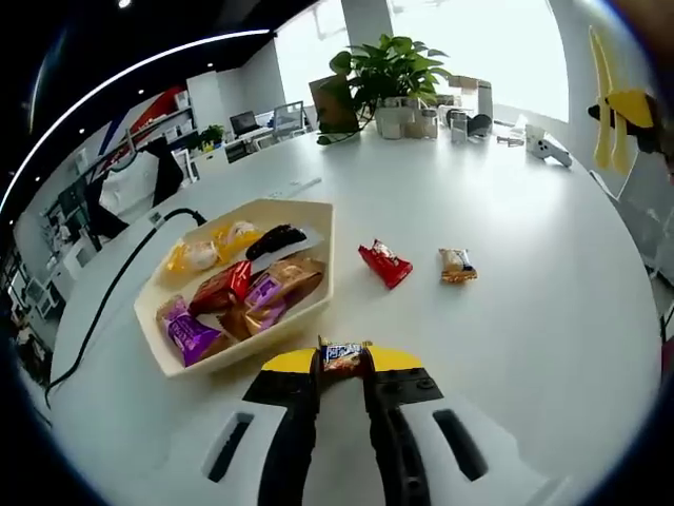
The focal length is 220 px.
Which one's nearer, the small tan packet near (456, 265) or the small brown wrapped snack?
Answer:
small brown wrapped snack
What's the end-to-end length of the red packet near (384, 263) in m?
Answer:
0.034
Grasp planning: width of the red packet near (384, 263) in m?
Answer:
0.020
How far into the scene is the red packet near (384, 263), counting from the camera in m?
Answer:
0.165
